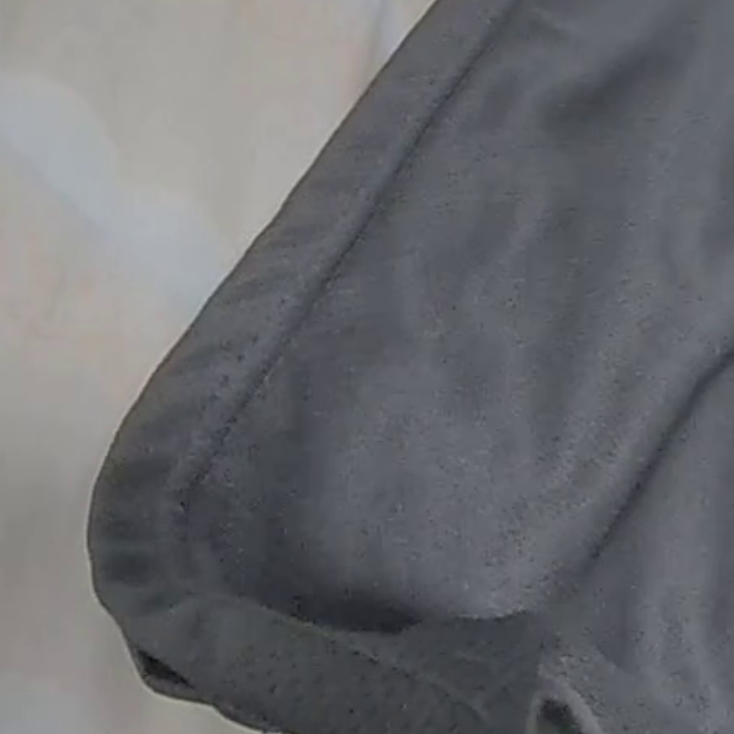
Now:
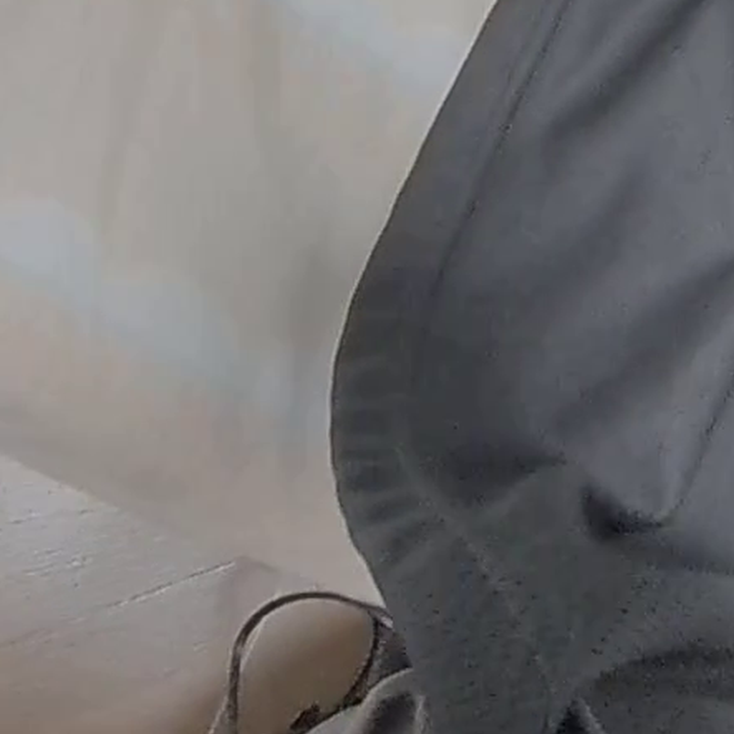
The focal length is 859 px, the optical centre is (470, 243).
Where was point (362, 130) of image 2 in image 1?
[38, 305]
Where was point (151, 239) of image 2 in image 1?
out of view
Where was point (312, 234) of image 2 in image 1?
out of view
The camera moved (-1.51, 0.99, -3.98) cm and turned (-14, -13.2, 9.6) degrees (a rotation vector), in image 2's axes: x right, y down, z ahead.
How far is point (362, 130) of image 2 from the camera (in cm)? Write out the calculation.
Same point in image 1: (38, 305)
Lens distortion: too large to triangulate
Depth ~ 18.1 cm
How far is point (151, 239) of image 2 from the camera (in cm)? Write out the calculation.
Same point in image 1: out of view, so can't triangulate
Depth ~ 16.4 cm
